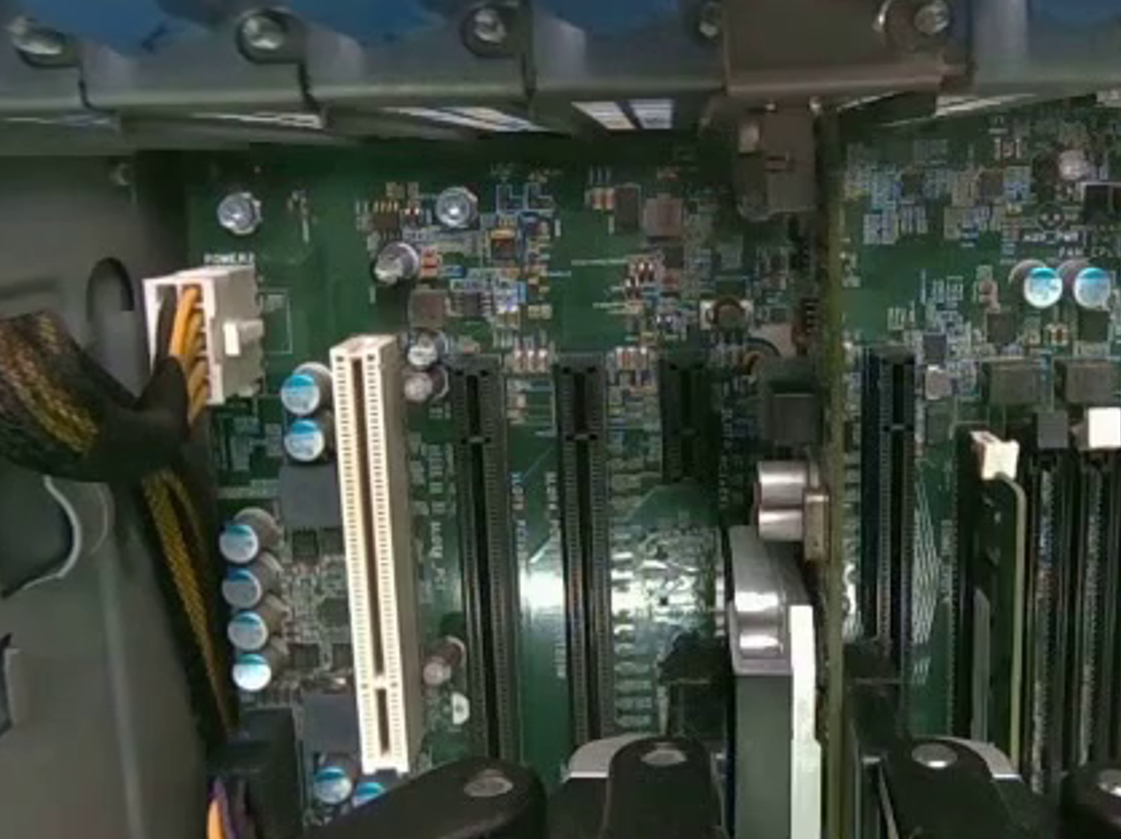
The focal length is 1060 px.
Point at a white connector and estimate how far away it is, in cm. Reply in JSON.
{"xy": [366, 363], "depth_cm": 19.6}
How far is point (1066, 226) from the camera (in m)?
0.212
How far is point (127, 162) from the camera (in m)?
0.194
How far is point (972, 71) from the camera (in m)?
0.101
